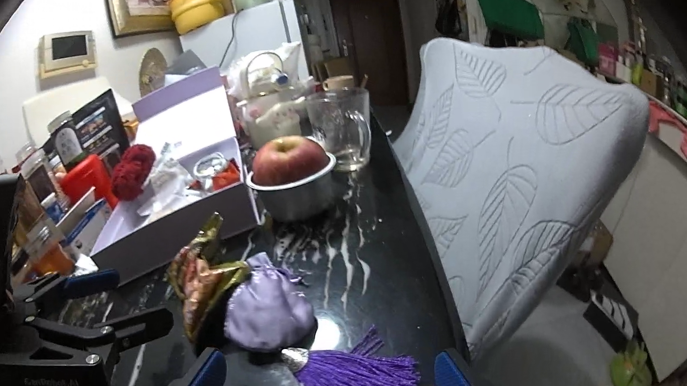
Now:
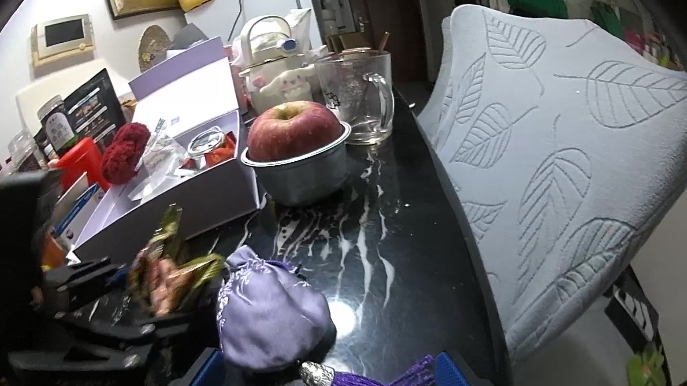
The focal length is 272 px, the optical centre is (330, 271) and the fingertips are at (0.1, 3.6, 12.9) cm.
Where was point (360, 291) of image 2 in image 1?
[344, 284]
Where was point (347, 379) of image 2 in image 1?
[321, 354]
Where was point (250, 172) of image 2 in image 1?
[251, 194]
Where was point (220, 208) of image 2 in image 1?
[227, 224]
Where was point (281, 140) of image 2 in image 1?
[282, 169]
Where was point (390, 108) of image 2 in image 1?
[367, 140]
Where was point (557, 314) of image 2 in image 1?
[514, 305]
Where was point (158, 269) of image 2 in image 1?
[194, 265]
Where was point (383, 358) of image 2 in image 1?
[363, 329]
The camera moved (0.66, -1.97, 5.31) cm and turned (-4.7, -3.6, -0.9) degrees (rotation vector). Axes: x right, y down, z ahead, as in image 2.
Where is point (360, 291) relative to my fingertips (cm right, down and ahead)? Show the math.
In image 1: (344, 284)
Lens distortion: small
Without the rotation = (344, 284) rotated by (4.7, 3.6, 0.9) degrees = (361, 262)
Shift in y = 262 - 291 = -29 px
Pixels from centre = 262 - 271 = -9 px
Depth = (focal length * move down - pixels from centre * move ahead) / shift = (272 * (-1.97) - (-9) * 5.31) / (-29) = (-535.84 - (-47.79)) / (-29) = -488.05 / (-29) = 16.8 cm
Right of the camera = (x - centre x) * depth / focal length = (360 - 330) * 16.8 / 272 = 1.9 cm
Down from the camera = (y - centre y) * depth / focal length = (291 - 271) * 16.8 / 272 = 1.2 cm
Offset = (right, down, depth) - fingertips = (1.9, 1.2, 16.8) - (0.1, 3.6, 12.9) = (1.8, -2.4, 3.9) cm
Between the fingers? no
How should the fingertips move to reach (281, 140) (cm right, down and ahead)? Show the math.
In image 1: (282, 169)
Lens distortion: large, but it mostly cancels out here
Without the rotation = (282, 169) rotated by (4.7, 3.6, 0.9) degrees = (300, 143)
Shift in x = 300 - 281 = 19 px
Pixels from centre = 300 - 330 = -30 px
Depth = (focal length * move right - pixels from centre * move ahead) / shift = (272 * 0.66 - (-30) * 5.31) / 19 = (179.52 - (-159.3)) / 19 = 338.82 / 19 = 17.8 cm
Right of the camera ~ -3.5 cm
Down from the camera ~ -9.5 cm
Offset = (right, down, depth) - fingertips = (-3.5, -9.5, 17.8) - (0.1, 3.6, 12.9) = (-3.6, -13.1, 4.9) cm
Between the fingers? no
